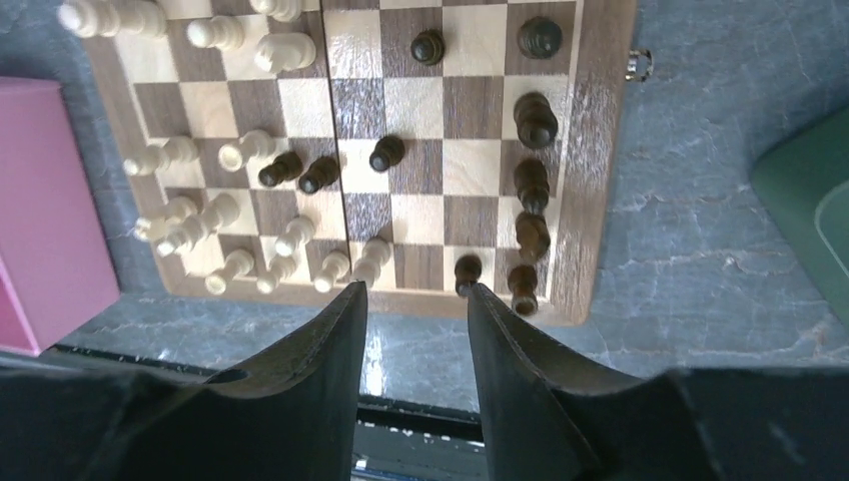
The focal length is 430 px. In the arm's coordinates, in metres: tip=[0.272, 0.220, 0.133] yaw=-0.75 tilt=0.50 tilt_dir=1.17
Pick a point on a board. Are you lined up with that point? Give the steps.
Board: pixel (441, 205)
Where the gripper would land: (451, 201)
Error right in the image ≈ -0.006 m
Error up in the image ≈ -0.004 m
Image right, in the arm's axes = (cos(yaw), sin(yaw)) = (cos(-0.75), sin(-0.75)) = (0.732, -0.682)
Image up, in the arm's axes = (-sin(yaw), cos(yaw)) = (0.682, 0.732)
Move = error right × image right + error up × image up = -0.006 × (0.732, -0.682) + (-0.004) × (0.682, 0.732) = (-0.007, 0.001) m
Goal = tip + move = (0.272, 0.220) + (-0.007, 0.001) = (0.265, 0.221) m
Distance to move = √((-0.007)² + 0.001²) = 0.007 m
Lined up (within 0.02 m)? 0.007 < 0.02, so yes
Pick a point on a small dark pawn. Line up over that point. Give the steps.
Small dark pawn: pixel (390, 150)
Where the gripper would land: (451, 201)
Error right in the image ≈ -0.029 m
Error up in the image ≈ 0.030 m
Image right, in the arm's axes = (cos(yaw), sin(yaw)) = (cos(-0.75), sin(-0.75)) = (0.732, -0.682)
Image up, in the arm's axes = (-sin(yaw), cos(yaw)) = (0.682, 0.732)
Move = error right × image right + error up × image up = -0.029 × (0.732, -0.682) + 0.030 × (0.682, 0.732) = (-0.001, 0.042) m
Goal = tip + move = (0.272, 0.220) + (-0.001, 0.042) = (0.271, 0.262) m
Distance to move = √((-0.001)² + 0.042²) = 0.042 m
Lined up before the move (within 0.02 m)? 0.042 ≥ 0.02, so no
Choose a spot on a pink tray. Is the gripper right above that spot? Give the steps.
Pink tray: pixel (57, 275)
Where the gripper would land: (451, 201)
Error right in the image ≈ -0.265 m
Error up in the image ≈ -0.060 m
Image right, in the arm's axes = (cos(yaw), sin(yaw)) = (cos(-0.75), sin(-0.75)) = (0.732, -0.682)
Image up, in the arm's axes = (-sin(yaw), cos(yaw)) = (0.682, 0.732)
Move = error right × image right + error up × image up = -0.265 × (0.732, -0.682) + (-0.060) × (0.682, 0.732) = (-0.235, 0.137) m
Goal = tip + move = (0.272, 0.220) + (-0.235, 0.137) = (0.037, 0.357) m
Distance to move = √((-0.235)² + 0.137²) = 0.272 m
Lined up (within 0.02 m)? 0.272 ≥ 0.02, so no
